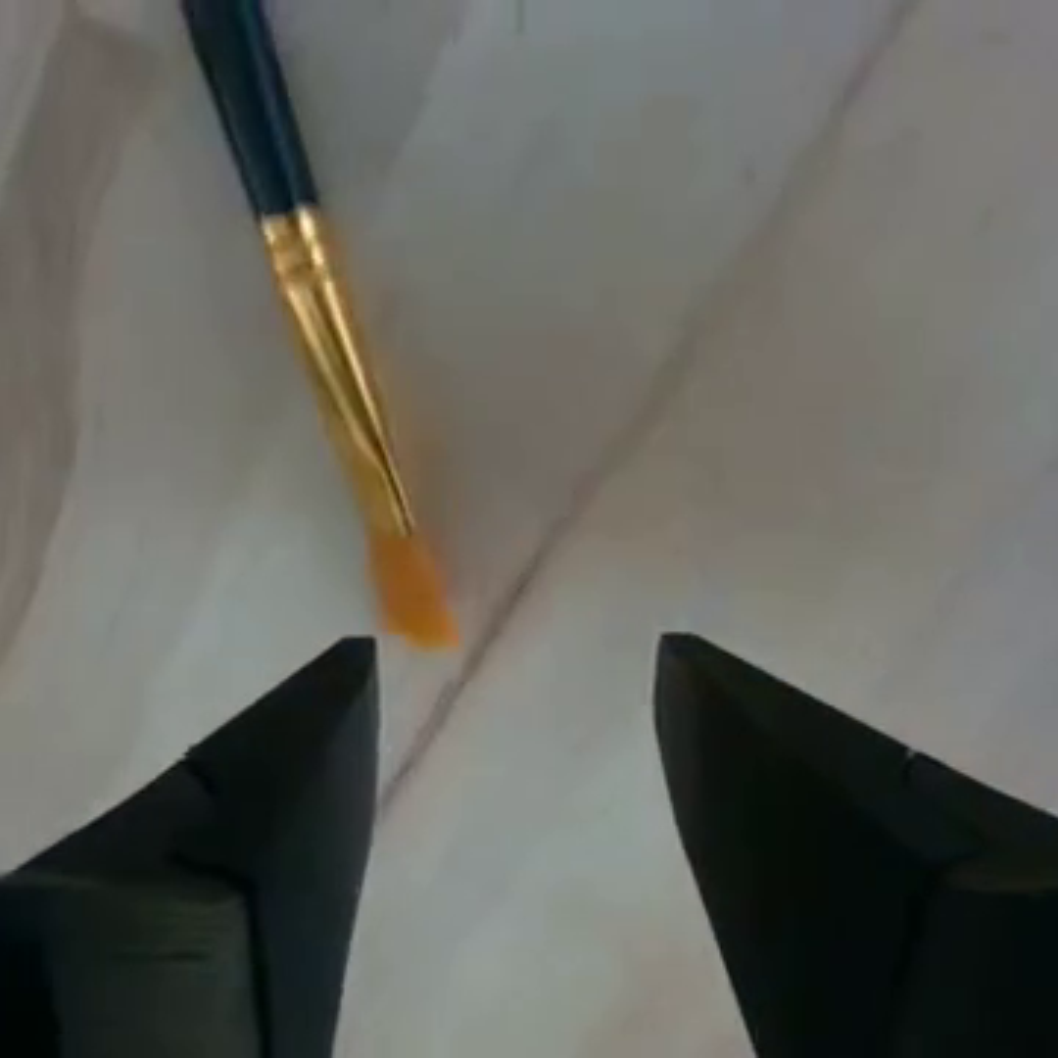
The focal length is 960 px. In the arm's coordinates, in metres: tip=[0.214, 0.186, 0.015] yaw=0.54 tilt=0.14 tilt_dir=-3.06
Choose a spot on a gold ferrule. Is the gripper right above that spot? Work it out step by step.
Gold ferrule: pixel (312, 289)
Where the gripper would land: (547, 607)
Gap right in the picture ~ -0.030 m
Gap up in the picture ~ 0.043 m
Picture right, in the arm's axes = (cos(yaw), sin(yaw)) = (cos(0.54), sin(0.54)) = (0.858, 0.514)
Picture up, in the arm's axes = (-sin(yaw), cos(yaw)) = (-0.514, 0.858)
Move = gap right * picture right + gap up * picture up = -0.030 * (0.858, 0.514) + 0.043 * (-0.514, 0.858) = (-0.048, 0.021) m
Target = tip + move = (0.214, 0.186) + (-0.048, 0.021) = (0.166, 0.207) m
Length of the move = sqrt((-0.048)**2 + 0.021**2) = 0.052 m
Lined up (within 0.02 m)? 0.052 >= 0.02, so no
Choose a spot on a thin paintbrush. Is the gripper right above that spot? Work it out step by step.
Thin paintbrush: pixel (415, 603)
Where the gripper would land: (547, 607)
Gap right in the picture ~ -0.018 m
Gap up in the picture ~ 0.001 m
Picture right, in the arm's axes = (cos(yaw), sin(yaw)) = (cos(0.54), sin(0.54)) = (0.858, 0.514)
Picture up, in the arm's axes = (-sin(yaw), cos(yaw)) = (-0.514, 0.858)
Move = gap right * picture right + gap up * picture up = -0.018 * (0.858, 0.514) + 0.001 * (-0.514, 0.858) = (-0.016, -0.008) m
Target = tip + move = (0.214, 0.186) + (-0.016, -0.008) = (0.198, 0.178) m
Length of the move = sqrt((-0.016)**2 + (-0.008)**2) = 0.018 m
Lined up (within 0.02 m)? 0.018 < 0.02, so yes
